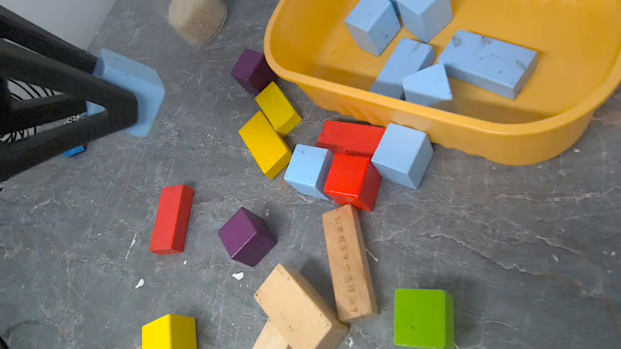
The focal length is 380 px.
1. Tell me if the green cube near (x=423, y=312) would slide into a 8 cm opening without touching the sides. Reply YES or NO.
YES
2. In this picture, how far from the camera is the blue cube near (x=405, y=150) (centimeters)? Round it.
26 cm
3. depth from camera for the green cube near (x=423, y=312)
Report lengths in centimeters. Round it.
21 cm
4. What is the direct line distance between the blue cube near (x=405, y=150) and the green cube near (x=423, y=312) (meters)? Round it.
0.10 m
